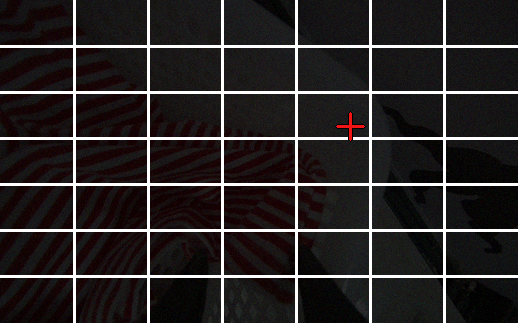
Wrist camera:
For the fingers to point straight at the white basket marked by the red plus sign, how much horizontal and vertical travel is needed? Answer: 2.0 inches right and 2.3 inches up, roughly.
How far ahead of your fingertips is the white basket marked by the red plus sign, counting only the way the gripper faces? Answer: 1.0 inches more.
